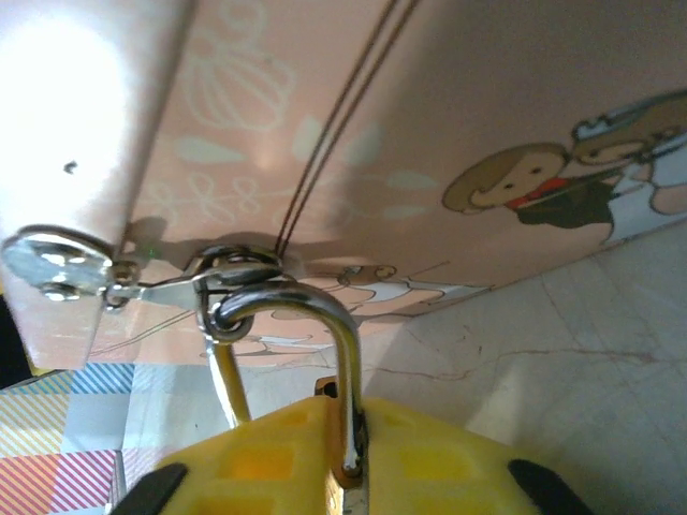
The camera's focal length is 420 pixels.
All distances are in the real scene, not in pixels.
A straight line from the spot at pixel [520, 130] to the spot at pixel [397, 288] would be 4.7 centimeters long.
From the lens, the spot at pixel [622, 192] is about 5.7 centimeters away.
From the viewpoint of this photo, the spot at pixel [458, 364] is 9.3 centimeters away.
The spot at pixel [397, 288] sits 8.9 centimeters from the camera.
When the spot at pixel [566, 236] and the spot at pixel [289, 79] are compared by distance to the camera, the closer is the spot at pixel [289, 79].
The actual distance between the spot at pixel [289, 79] and the spot at pixel [622, 192] is close to 4.7 centimeters.
The camera's distance to the spot at pixel [520, 130] comes out to 4.7 centimeters.
